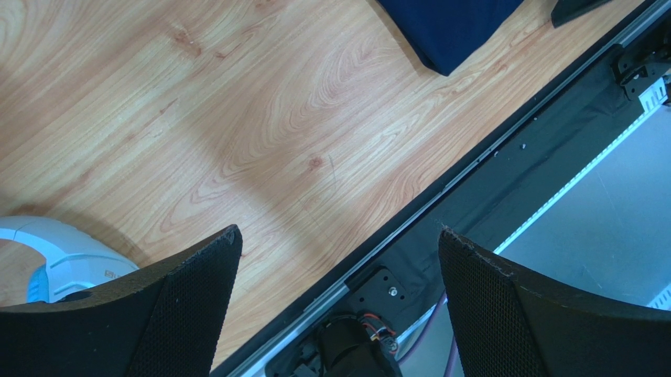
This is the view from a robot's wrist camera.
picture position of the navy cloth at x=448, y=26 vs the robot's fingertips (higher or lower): higher
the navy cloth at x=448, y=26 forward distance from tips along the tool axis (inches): 12
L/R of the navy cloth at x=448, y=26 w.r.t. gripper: right
